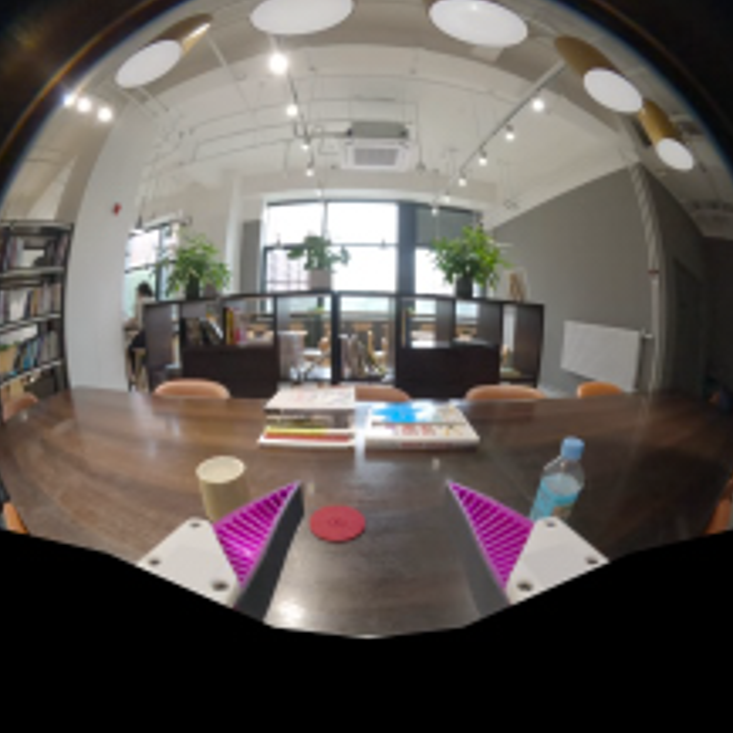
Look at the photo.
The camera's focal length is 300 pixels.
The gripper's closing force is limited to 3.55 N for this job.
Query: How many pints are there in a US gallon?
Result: There are 8 US pints in a US gallon.
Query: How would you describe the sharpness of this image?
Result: The image is somewhat soft and low in resolution, so fine details such as book titles are hard to read.
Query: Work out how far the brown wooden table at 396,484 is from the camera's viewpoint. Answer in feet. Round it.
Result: about 2 feet
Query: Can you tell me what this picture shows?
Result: It shows a wide fisheye view of a dark wooden table with books, a cup, a bottle and a red disc in front of a gripper, with shelves, plants and windows behind.
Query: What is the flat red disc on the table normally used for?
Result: It looks like a coaster, which is normally used to protect a table from a drink set on it.
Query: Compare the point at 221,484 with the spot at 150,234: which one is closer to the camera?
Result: the point at 221,484
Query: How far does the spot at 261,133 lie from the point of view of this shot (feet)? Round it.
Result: about 11 feet
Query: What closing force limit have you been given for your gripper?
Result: 3.55 N
